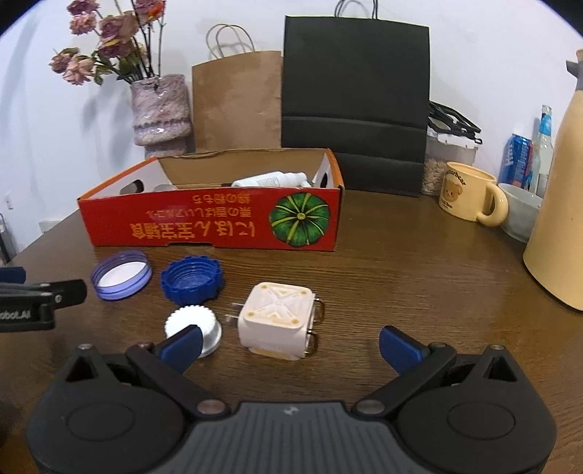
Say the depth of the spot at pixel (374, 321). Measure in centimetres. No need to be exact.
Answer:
20 cm
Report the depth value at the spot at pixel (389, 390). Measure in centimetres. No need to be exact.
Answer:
6 cm
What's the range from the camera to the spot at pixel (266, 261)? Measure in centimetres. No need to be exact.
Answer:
27 cm
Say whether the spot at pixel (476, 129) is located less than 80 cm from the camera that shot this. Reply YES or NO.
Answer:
YES
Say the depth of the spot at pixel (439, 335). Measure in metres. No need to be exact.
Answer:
0.18 m
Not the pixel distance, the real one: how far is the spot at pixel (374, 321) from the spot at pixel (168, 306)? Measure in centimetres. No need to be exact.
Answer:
17 cm
